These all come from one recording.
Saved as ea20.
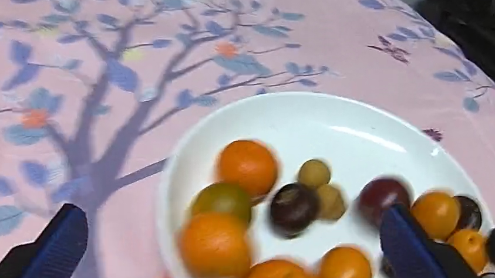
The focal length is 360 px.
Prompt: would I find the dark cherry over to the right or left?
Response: Right.

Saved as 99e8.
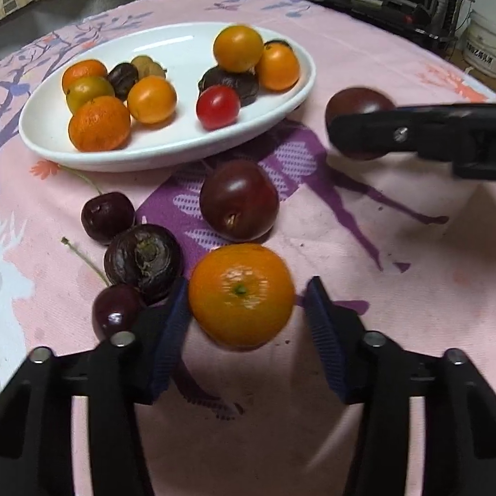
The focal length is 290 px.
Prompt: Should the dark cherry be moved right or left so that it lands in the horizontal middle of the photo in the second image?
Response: Right.

